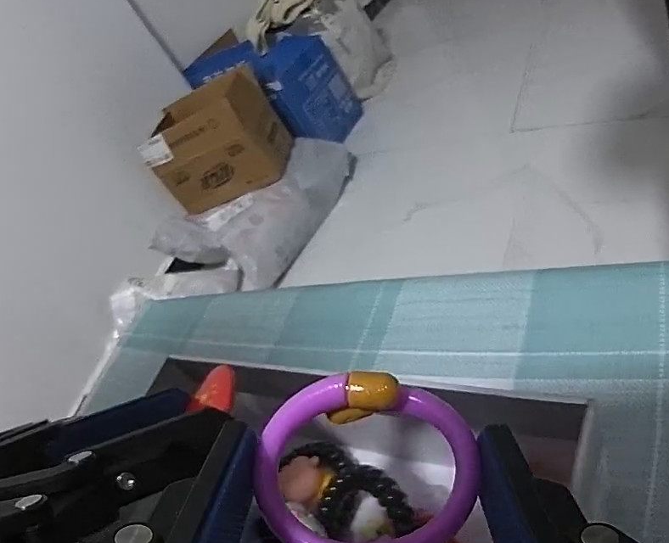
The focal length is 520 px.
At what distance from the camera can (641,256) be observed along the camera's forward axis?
0.700 m

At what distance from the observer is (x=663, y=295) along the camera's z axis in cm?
18.9

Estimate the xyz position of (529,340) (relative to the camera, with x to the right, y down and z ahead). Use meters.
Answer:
(0.084, 0.029, 0.213)

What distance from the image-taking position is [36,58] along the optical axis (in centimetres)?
94.5

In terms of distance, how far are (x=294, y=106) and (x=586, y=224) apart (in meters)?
0.750

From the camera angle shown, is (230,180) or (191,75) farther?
(191,75)

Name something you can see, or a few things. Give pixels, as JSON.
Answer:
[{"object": "black bead bracelet", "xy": [360, 484]}]

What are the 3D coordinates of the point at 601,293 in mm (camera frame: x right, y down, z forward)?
(117, 9, 208)

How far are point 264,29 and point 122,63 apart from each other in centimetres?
39.6

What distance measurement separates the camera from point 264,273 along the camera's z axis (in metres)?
1.050

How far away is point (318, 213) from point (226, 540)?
3.528 ft

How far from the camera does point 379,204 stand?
1.114m

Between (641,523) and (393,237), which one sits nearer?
(641,523)

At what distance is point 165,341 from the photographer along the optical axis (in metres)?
0.353

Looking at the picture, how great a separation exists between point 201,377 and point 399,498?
0.364ft

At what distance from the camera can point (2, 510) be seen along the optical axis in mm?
90

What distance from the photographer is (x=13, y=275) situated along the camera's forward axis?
36.38 inches

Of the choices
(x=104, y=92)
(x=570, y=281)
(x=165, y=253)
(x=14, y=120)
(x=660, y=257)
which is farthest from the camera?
(x=165, y=253)
